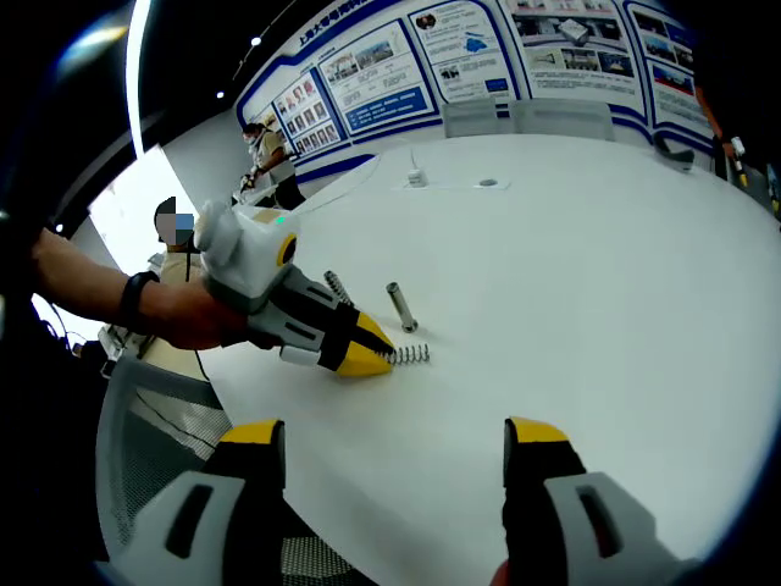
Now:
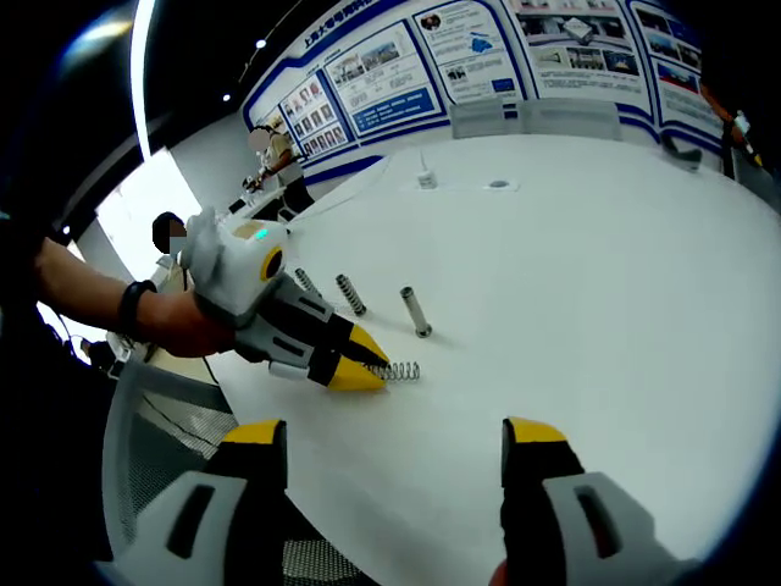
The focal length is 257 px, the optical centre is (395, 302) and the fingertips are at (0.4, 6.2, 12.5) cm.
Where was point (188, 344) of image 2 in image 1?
[192, 334]
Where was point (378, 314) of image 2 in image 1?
[365, 309]
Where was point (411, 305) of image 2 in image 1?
[397, 301]
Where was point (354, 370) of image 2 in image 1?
[363, 354]
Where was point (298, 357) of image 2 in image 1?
[310, 340]
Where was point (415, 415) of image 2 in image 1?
[415, 409]
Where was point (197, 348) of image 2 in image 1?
[201, 338]
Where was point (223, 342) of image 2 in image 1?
[232, 330]
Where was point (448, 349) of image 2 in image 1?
[439, 345]
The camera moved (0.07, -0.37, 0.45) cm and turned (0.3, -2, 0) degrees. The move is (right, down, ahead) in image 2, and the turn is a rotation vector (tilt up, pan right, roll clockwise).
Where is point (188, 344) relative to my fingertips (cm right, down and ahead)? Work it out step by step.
Match in image 1: (192, 334)
Lens distortion: too large to triangulate
Depth ≈ 17.4 cm
Right of the camera ≈ -18.6 cm
Down from the camera ≈ 3.9 cm
From the fingertips = (right, down, depth) − fingertips = (-18.6, 3.9, 17.4) − (0.4, 6.2, 12.5) = (-19.0, -2.3, 4.9) cm
Between the fingers? no
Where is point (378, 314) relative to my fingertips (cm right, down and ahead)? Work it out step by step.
Match in image 1: (365, 309)
Lens distortion: small
Without the rotation = (365, 309) rotated by (-0.3, 2, 0) degrees = (374, 310)
Shift in x = 374 − 378 = -4 px, too small to triangulate
Depth ≈ 30.8 cm
Right of the camera = (x − centre x) × depth / focal length = (378 − 395) × 30.8 / 257 = -2.0 cm
Down from the camera = (y − centre y) × depth / focal length = (314 − 302) × 30.8 / 257 = 1.4 cm
From the fingertips = (right, down, depth) − fingertips = (-2.0, 1.4, 30.8) − (0.4, 6.2, 12.5) = (-2.4, -4.8, 18.3) cm
Between the fingers? no
